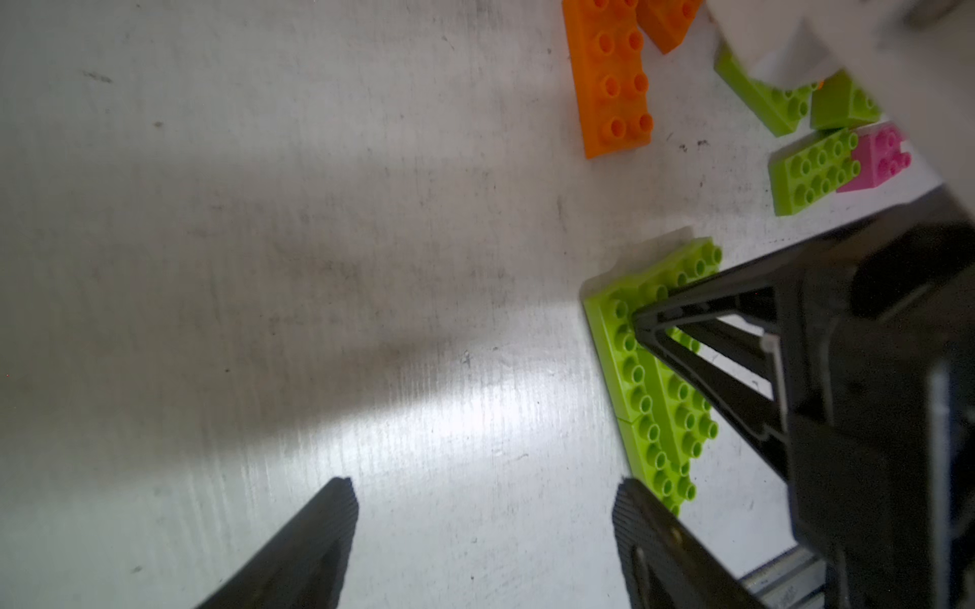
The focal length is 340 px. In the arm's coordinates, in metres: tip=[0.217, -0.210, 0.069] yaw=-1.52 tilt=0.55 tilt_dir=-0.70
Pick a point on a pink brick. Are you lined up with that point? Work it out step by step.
Pink brick: at (879, 158)
Where the gripper would land: (434, 417)
Error right in the image ≈ 0.273 m
Error up in the image ≈ 0.125 m
Image right, in the arm's axes = (cos(yaw), sin(yaw)) = (cos(-1.52), sin(-1.52)) = (0.051, -0.999)
Image up, in the arm's axes = (-sin(yaw), cos(yaw)) = (0.999, 0.051)
Move = error right * image right + error up * image up = 0.273 * (0.051, -0.999) + 0.125 * (0.999, 0.051) = (0.139, -0.266) m
Goal = tip + move = (0.217, -0.210) + (0.139, -0.266) = (0.356, -0.476) m
Length of the move = sqrt(0.139^2 + (-0.266)^2) = 0.300 m
Lined up (within 0.02 m)? 0.300 >= 0.02, so no
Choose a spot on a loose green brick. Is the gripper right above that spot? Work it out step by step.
Loose green brick: at (808, 176)
Where the gripper would land: (434, 417)
Error right in the image ≈ 0.214 m
Error up in the image ≈ 0.111 m
Image right, in the arm's axes = (cos(yaw), sin(yaw)) = (cos(-1.52), sin(-1.52)) = (0.051, -0.999)
Image up, in the arm's axes = (-sin(yaw), cos(yaw)) = (0.999, 0.051)
Move = error right * image right + error up * image up = 0.214 * (0.051, -0.999) + 0.111 * (0.999, 0.051) = (0.122, -0.208) m
Goal = tip + move = (0.217, -0.210) + (0.122, -0.208) = (0.339, -0.418) m
Length of the move = sqrt(0.122^2 + (-0.208)^2) = 0.241 m
Lined up (within 0.02 m)? 0.241 >= 0.02, so no
